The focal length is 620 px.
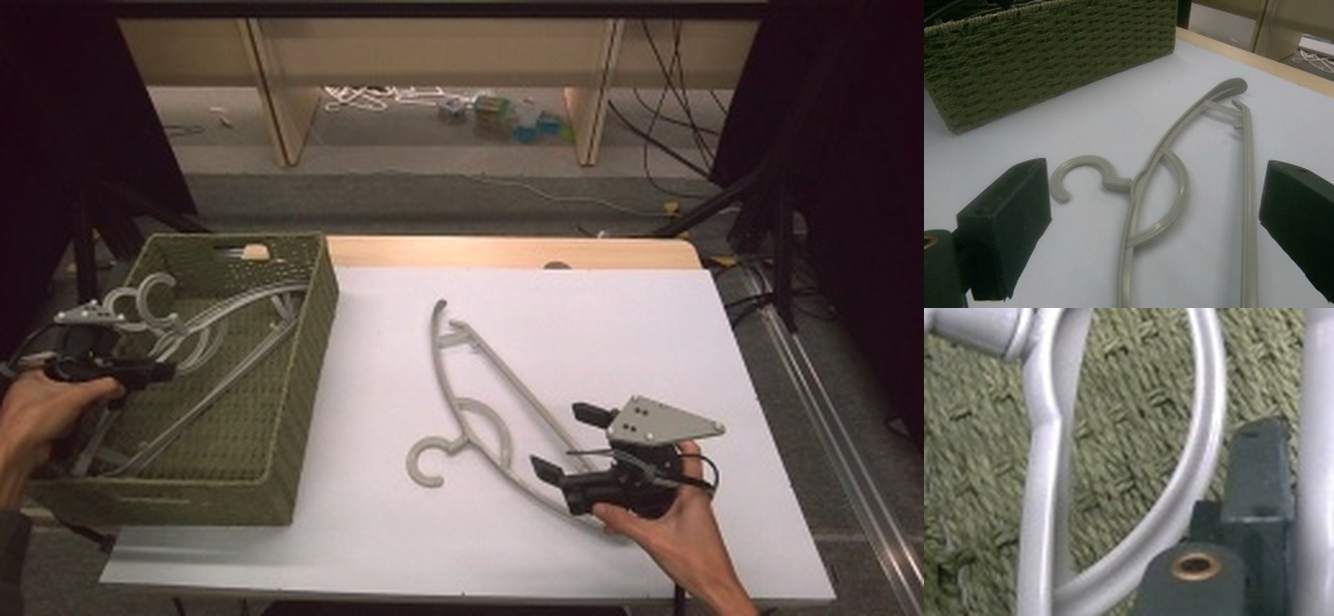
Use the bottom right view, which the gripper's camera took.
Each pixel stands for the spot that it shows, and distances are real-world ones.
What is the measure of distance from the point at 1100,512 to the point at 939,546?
4.9 cm

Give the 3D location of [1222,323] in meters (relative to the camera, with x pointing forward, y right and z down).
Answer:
(0.215, 0.033, -0.049)

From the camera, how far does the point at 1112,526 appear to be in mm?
198

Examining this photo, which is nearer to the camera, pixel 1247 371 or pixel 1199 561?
pixel 1199 561

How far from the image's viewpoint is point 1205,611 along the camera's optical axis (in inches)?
2.51

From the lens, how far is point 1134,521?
197mm

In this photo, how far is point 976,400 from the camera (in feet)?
0.728

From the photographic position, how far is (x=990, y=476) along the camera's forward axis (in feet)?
0.694

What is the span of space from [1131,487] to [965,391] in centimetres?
6.7

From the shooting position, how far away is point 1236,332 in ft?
0.698

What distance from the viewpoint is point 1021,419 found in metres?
0.217

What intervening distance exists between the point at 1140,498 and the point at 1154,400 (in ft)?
0.113

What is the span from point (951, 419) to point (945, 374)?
0.057 ft

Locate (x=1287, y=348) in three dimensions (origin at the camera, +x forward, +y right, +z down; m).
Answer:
(0.207, 0.055, -0.039)

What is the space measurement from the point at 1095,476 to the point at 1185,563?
133 millimetres

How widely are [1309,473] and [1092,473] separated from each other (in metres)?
0.121

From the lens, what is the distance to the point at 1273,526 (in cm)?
7.7

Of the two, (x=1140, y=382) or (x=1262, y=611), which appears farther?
(x=1140, y=382)

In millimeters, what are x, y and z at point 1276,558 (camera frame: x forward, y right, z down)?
(77, 19, 12)

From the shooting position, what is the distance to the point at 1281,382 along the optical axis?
0.667ft

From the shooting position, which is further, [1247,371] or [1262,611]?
[1247,371]
